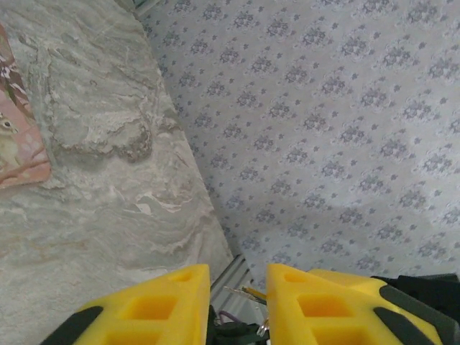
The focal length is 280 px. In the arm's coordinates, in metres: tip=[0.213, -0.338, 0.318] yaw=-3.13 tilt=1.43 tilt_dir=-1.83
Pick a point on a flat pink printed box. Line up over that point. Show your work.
Flat pink printed box: at (18, 144)
Spot straight below the gripper: left of the image
Gap right in the image ≈ -0.036 m (as if seen from straight overhead; perspective puts the point's pixel right of the landing spot)
Gap up in the image ≈ 0.159 m
Image right, in the arm's axes = (cos(yaw), sin(yaw)) = (cos(-3.13), sin(-3.13)) = (-1.000, -0.012)
Image up, in the arm's axes = (-sin(yaw), cos(yaw)) = (0.012, -1.000)
Move = gap right × image right + gap up × image up = -0.036 × (-1.000, -0.012) + 0.159 × (0.012, -1.000) = (0.038, -0.159) m
Goal = tip + move = (0.213, -0.338) + (0.038, -0.159) = (0.251, -0.497) m
Distance to move = √(0.038² + (-0.159)²) = 0.163 m
Lined up to begin with (within 0.02 m)? 0.163 ≥ 0.02, so no
